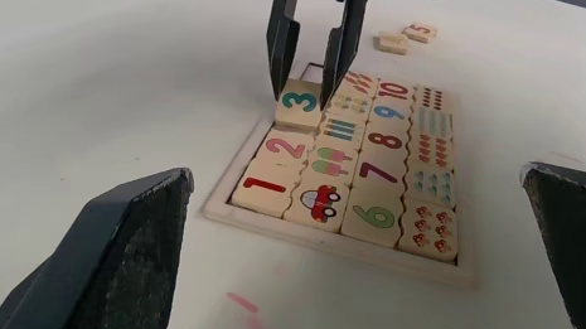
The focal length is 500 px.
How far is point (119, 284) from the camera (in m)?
0.07
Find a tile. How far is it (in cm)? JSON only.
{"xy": [372, 212], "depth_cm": 26.5}
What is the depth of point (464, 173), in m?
0.31
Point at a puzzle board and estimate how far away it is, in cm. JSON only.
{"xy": [353, 180], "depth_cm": 28.5}
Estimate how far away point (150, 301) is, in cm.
7.9
